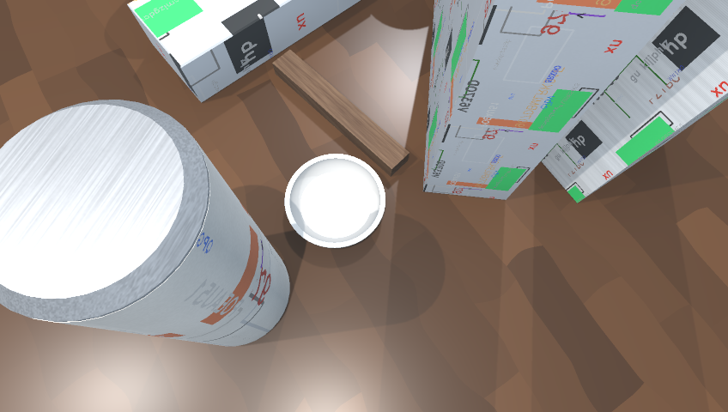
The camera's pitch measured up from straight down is 20°.
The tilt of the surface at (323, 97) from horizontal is 0°.
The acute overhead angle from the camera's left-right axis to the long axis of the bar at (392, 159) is 45°.
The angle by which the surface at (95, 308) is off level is 45°.
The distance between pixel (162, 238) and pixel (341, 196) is 6 inches.
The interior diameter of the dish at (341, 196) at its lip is 2 inches.
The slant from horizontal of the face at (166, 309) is 90°.
